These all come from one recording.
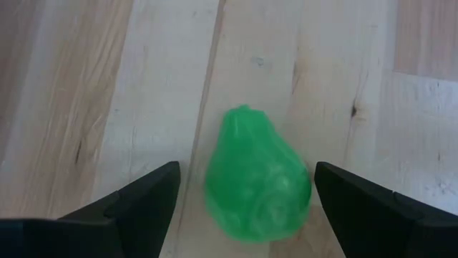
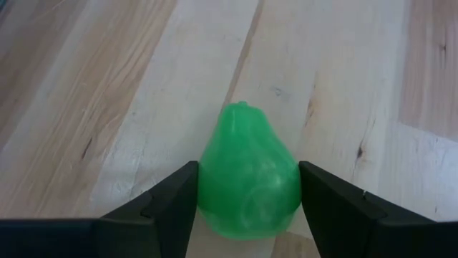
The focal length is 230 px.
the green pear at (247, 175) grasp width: 41 mm
